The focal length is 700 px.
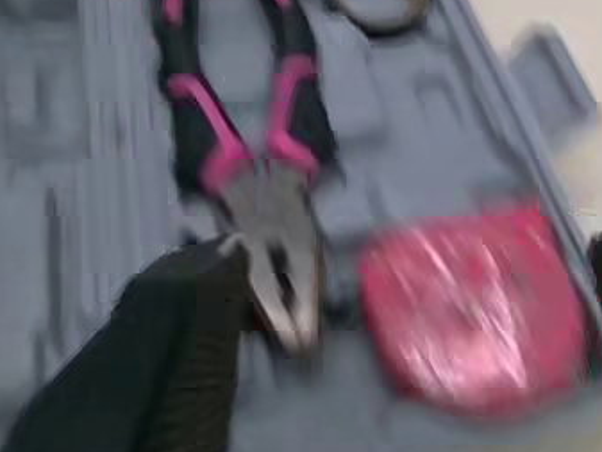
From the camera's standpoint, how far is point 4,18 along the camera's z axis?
0.860ft

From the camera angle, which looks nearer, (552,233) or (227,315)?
(227,315)

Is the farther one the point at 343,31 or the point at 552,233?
the point at 343,31

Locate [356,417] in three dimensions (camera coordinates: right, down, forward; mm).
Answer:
(15, 50, 184)

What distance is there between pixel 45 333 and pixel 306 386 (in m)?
0.069

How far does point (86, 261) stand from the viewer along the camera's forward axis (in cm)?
19.7

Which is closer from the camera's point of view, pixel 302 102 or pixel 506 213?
pixel 506 213

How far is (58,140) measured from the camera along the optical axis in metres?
0.235

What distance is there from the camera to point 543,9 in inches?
10.91

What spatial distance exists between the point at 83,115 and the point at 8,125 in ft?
0.075

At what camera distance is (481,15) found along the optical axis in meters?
0.276

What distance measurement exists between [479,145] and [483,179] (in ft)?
0.048

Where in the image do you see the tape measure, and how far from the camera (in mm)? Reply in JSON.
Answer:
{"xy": [476, 306], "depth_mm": 182}

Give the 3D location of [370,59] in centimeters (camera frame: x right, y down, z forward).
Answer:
(2.5, -6.0, 24.8)

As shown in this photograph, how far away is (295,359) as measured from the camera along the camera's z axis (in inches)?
7.48

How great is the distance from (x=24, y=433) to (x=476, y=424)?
12.8 cm

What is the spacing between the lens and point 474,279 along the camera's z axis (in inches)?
7.35

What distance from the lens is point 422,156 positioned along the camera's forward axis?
22.6 cm
